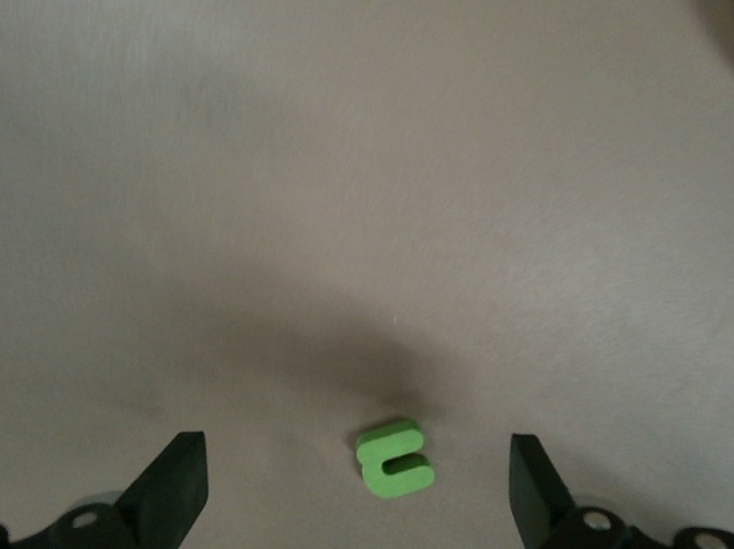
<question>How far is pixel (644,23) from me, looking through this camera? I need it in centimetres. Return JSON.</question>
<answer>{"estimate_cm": 16.7}</answer>
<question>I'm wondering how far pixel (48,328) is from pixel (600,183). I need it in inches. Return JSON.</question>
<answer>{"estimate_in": 7.7}</answer>
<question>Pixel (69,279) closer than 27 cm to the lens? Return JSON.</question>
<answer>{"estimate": true}</answer>
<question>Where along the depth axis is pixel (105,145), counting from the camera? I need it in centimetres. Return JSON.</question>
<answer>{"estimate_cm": 17.0}</answer>
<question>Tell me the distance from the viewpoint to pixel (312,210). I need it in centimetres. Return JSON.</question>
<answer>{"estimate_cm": 17.4}</answer>
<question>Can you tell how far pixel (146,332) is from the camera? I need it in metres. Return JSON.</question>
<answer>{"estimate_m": 0.178}</answer>
